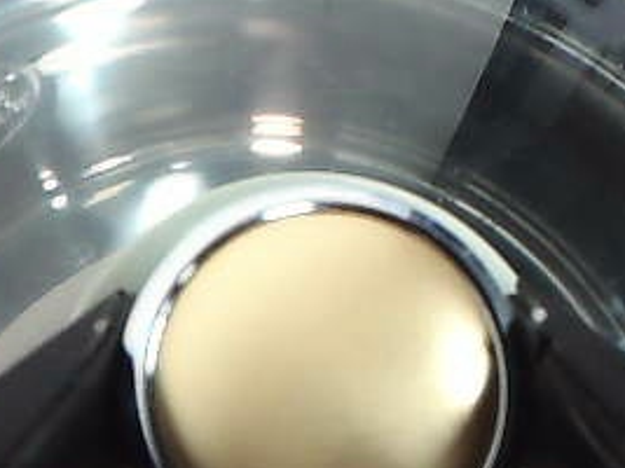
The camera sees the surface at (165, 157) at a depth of 232 millimeters.
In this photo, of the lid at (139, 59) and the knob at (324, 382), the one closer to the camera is the knob.
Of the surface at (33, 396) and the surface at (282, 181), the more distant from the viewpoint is the surface at (282, 181).
